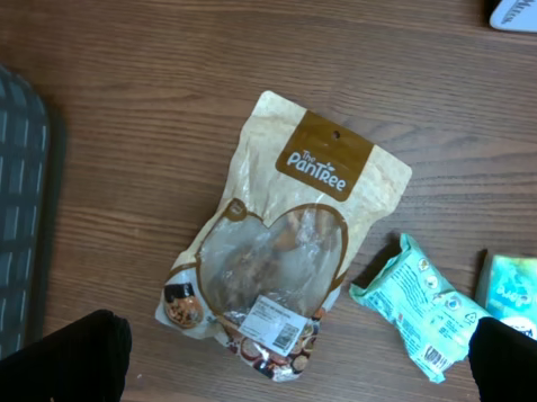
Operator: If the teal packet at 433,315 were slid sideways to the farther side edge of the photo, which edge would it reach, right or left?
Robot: left
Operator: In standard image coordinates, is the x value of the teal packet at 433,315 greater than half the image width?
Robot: yes
